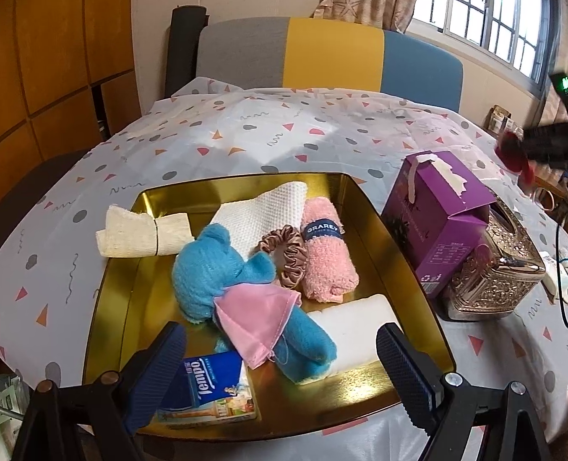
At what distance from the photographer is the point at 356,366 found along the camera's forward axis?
17.7 centimetres

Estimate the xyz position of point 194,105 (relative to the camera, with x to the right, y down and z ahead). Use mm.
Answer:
(-293, -421, 748)

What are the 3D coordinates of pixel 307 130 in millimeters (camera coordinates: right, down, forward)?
(54, -232, 561)

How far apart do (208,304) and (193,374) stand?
0.186ft

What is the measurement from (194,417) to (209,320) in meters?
0.097

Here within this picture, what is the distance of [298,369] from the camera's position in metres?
0.156

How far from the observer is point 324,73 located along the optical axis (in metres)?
0.856

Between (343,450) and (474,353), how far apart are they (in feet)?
0.582

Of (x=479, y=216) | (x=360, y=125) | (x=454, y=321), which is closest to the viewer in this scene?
(x=479, y=216)

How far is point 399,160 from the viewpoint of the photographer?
20.88 inches

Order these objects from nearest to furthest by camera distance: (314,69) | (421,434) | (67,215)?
1. (421,434)
2. (67,215)
3. (314,69)

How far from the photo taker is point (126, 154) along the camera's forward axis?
48.7 centimetres

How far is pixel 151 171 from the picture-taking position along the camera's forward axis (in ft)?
1.378

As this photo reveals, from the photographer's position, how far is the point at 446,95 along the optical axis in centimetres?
81.3

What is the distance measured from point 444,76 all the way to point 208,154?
1.006 m

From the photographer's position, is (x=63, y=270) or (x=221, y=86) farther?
(x=221, y=86)

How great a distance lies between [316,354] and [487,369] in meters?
0.214

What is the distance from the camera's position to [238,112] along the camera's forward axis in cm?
57.0

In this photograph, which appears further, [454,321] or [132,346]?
[454,321]

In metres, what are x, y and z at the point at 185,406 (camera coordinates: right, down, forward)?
(-0.068, 0.121, 0.138)

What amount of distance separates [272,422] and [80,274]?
28.6 centimetres

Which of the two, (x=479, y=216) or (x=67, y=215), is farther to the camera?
(x=67, y=215)

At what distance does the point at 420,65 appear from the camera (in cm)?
77.5
